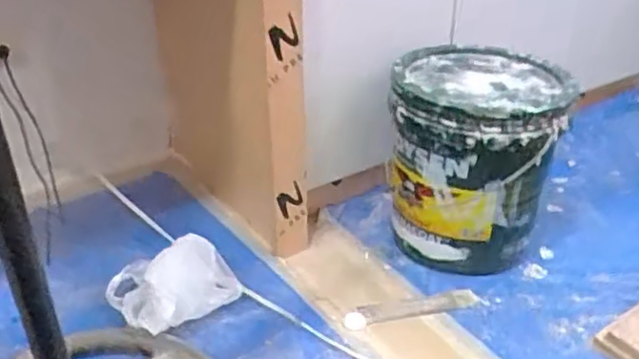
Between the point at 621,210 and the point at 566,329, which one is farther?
the point at 621,210

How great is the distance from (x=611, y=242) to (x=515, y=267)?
0.23 metres

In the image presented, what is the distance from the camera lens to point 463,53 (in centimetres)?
125.6

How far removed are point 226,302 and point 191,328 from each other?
73 mm

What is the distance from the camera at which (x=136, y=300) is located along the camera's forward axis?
106.7 cm

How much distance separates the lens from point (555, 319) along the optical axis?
1061 millimetres

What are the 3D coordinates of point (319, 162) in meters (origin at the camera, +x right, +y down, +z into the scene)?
(0.001, -0.033, 1.286)

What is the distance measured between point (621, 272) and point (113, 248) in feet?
3.13

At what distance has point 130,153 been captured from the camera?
1.44m

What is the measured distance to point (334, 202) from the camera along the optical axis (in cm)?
136.9

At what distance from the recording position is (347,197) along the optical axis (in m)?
1.36

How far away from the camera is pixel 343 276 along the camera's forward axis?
119.7cm

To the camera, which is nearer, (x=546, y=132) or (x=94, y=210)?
(x=546, y=132)

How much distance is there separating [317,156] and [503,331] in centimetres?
47.5

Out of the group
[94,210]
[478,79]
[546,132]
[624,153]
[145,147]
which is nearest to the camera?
[546,132]

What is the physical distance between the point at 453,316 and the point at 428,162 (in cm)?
26.3

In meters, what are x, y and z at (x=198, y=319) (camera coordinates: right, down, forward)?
(-0.196, 0.227, 1.048)

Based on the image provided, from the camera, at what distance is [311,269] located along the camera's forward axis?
1198mm

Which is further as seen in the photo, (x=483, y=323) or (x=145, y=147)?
(x=145, y=147)

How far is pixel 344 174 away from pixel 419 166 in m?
0.26

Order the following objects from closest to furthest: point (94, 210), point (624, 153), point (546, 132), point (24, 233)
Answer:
point (24, 233) < point (546, 132) < point (94, 210) < point (624, 153)

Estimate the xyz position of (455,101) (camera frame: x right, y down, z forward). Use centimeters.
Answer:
(21.9, -12.5, 103.6)

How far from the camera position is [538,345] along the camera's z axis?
3.350 feet
